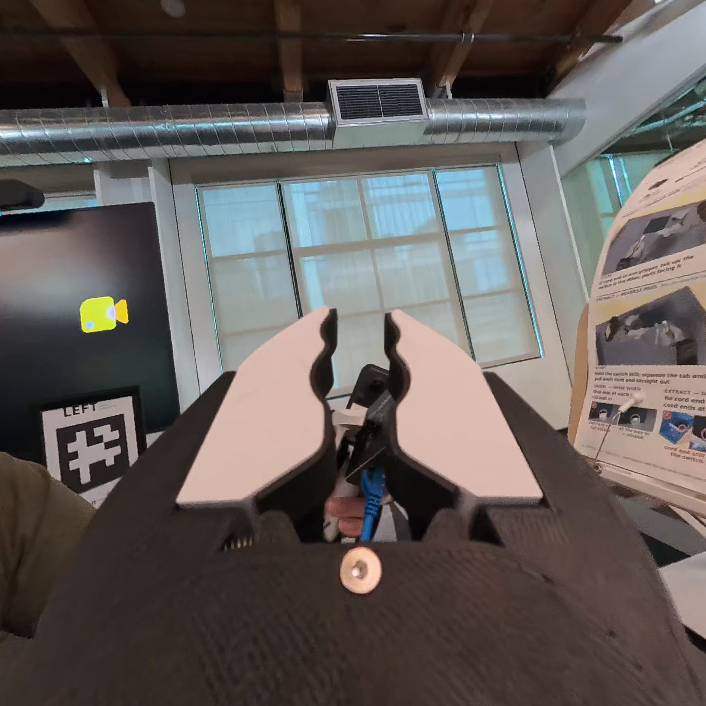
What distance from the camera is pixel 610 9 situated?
233.2 centimetres

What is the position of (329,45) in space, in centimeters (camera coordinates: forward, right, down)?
(249.0, -17.8, -237.1)

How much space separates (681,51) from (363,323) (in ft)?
9.309

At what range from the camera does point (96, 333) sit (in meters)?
1.410

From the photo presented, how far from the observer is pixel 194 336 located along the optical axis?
292.0 centimetres

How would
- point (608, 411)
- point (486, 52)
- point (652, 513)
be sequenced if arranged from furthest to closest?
point (486, 52)
point (652, 513)
point (608, 411)

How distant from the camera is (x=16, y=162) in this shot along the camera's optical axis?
2.253 meters

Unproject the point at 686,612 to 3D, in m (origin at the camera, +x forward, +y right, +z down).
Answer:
(0.350, 0.332, 0.255)

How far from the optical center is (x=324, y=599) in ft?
0.164

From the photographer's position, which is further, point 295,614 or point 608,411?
point 608,411

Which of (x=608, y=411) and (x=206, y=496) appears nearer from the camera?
(x=206, y=496)

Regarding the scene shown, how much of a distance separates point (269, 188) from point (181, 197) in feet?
2.445

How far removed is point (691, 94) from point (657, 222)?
12.639 ft

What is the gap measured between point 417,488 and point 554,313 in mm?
3867

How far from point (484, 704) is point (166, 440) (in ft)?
0.228

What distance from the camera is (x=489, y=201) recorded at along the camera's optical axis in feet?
11.233

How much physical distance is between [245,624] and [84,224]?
1.847m

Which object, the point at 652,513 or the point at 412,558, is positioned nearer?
the point at 412,558

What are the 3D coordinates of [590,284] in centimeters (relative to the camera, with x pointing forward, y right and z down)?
(316.2, 227.2, -66.8)

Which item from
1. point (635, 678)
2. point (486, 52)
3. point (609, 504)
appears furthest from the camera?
point (486, 52)

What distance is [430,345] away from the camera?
10.4cm

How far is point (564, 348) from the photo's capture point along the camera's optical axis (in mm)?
3316

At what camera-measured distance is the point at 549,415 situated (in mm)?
3285
